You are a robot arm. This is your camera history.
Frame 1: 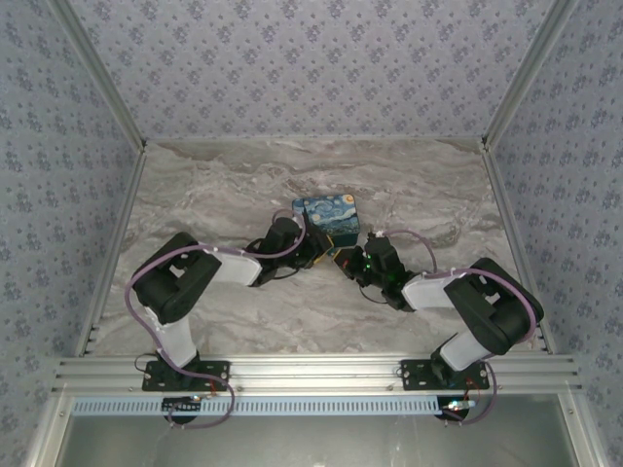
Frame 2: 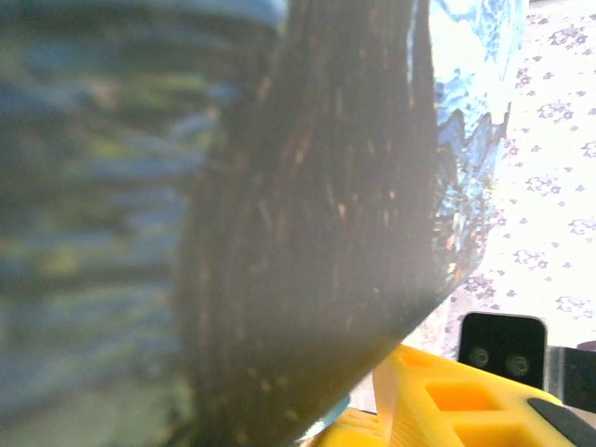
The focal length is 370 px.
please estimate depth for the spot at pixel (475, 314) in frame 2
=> 175 millimeters
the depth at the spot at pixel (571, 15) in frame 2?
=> 563 millimeters
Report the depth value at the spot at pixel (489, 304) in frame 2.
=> 589 millimeters
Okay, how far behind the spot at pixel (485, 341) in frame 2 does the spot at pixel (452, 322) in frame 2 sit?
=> 449 millimeters
